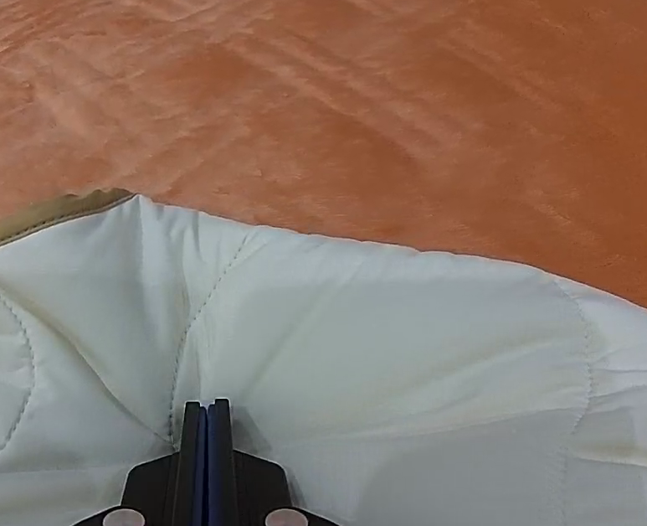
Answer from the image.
The spot at [472, 353] has a depth from the camera of 13.7 cm.
The depth of the spot at [251, 297] is 14.0 cm.
The spot at [568, 72] lies at roughly 26.7 cm from the camera.
The straight-line distance between the spot at [387, 506] and the spot at [17, 101] is 24.0 cm.
Measured in 3D, the distance from the spot at [294, 150] to the spot at [568, 72] is 18.4 cm.
The estimated distance from the spot at [251, 297] to the spot at [472, 353] is 6.2 cm.
